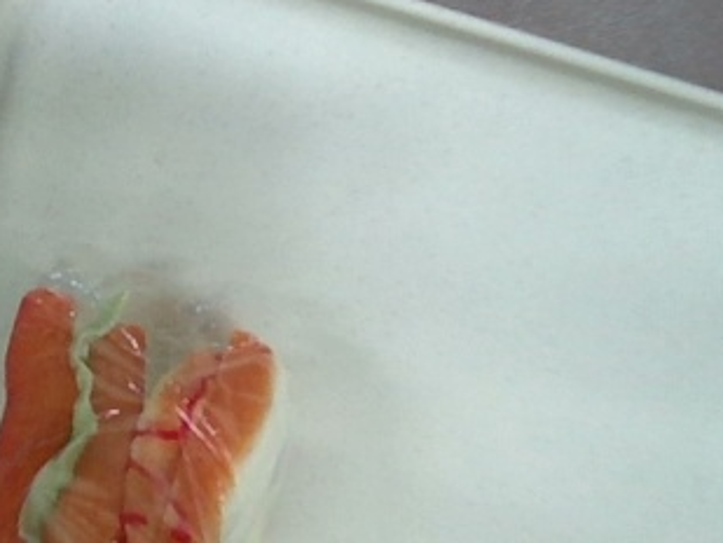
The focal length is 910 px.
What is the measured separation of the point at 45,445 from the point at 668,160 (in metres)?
0.150

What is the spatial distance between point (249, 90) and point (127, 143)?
3.0 cm

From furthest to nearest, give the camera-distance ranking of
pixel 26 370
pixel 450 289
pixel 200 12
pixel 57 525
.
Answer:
1. pixel 450 289
2. pixel 200 12
3. pixel 26 370
4. pixel 57 525

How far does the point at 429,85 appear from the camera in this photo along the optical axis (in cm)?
20.6

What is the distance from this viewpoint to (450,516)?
23.3 cm

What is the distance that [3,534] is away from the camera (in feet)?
0.460

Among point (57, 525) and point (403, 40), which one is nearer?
point (57, 525)

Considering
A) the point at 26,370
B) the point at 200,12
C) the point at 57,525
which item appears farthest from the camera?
the point at 200,12

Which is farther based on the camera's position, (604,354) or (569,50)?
(604,354)

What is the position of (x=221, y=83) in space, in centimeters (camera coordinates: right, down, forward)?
(-3.1, -4.2, 19.9)

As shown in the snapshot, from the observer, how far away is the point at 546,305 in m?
0.222

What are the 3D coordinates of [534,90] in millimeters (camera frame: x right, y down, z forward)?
(37, -40, 210)

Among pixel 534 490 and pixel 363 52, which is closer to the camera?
pixel 363 52

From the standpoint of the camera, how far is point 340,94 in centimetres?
20.3

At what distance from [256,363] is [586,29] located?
0.339ft

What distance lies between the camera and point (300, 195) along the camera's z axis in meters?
0.208

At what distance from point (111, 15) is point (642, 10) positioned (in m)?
0.116

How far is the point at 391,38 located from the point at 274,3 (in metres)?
0.027

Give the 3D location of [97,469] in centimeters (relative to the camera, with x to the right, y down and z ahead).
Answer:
(-4.5, 3.4, 14.9)

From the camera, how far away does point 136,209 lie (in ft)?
0.666

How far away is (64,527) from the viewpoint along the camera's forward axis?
139 mm

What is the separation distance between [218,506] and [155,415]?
0.021 m

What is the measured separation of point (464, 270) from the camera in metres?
0.217
